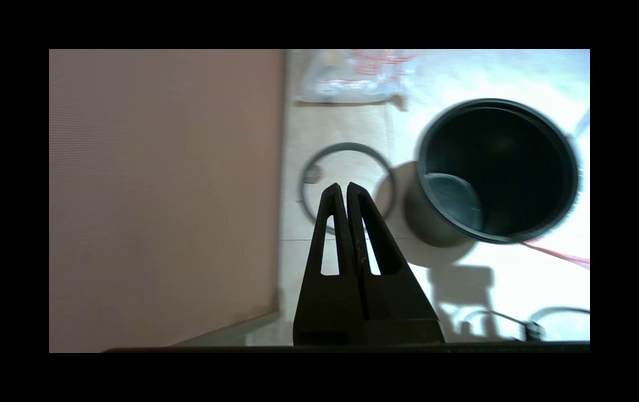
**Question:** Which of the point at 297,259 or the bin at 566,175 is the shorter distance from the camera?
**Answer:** bin at 566,175

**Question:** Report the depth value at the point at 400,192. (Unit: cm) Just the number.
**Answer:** 74.3

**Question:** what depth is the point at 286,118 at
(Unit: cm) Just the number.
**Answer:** 83.9

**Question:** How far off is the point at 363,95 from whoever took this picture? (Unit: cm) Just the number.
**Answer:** 80.6

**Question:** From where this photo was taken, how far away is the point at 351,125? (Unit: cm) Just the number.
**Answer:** 82.4

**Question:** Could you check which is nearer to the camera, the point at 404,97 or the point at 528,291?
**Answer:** point at 528,291

